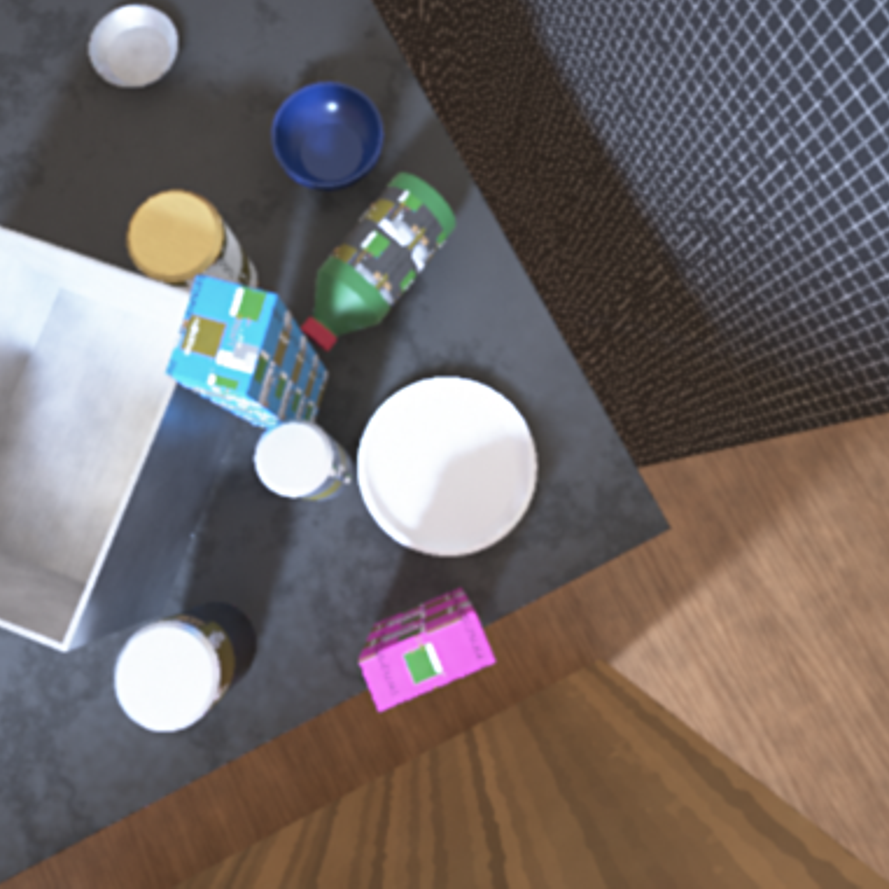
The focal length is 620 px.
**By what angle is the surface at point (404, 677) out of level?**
Approx. 0°

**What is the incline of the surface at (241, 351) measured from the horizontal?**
Approx. 0°

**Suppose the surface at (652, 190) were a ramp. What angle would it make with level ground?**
Approx. 90°

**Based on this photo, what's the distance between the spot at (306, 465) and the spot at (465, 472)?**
Approx. 17.6 cm

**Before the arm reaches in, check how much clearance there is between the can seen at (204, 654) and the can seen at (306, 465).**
Approx. 11.3 cm

